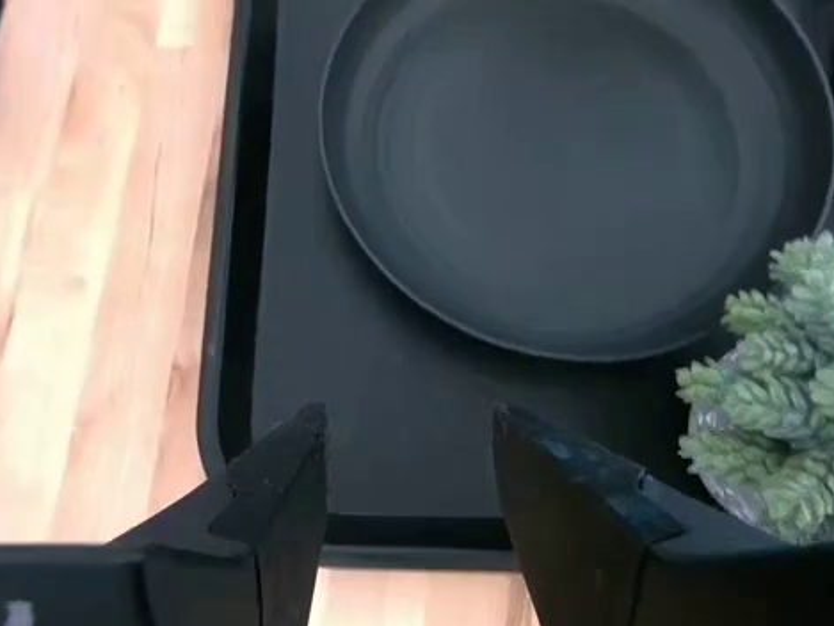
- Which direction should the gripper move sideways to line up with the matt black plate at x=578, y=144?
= right
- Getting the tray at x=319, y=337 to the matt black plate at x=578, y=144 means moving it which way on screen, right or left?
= right
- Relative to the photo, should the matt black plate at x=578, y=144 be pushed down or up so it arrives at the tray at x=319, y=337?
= down
